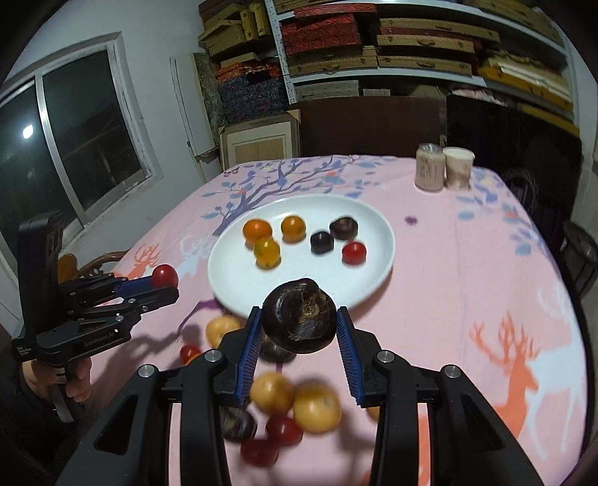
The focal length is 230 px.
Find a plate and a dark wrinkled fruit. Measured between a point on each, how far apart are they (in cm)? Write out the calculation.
Plate: pixel (232, 277), depth: about 31.3 cm
Dark wrinkled fruit: pixel (299, 320), depth: about 11.0 cm
Offset in the image plane: about 9.5 cm
Depth offset = 31.3 - 11.0 = 20.3 cm
Distance = sqrt(offset in the image plane^2 + depth offset^2) = sqrt(9.5^2 + 20.3^2) = 22.4 cm
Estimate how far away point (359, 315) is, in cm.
24.5
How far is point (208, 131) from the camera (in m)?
1.45
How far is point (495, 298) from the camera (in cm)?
20.6
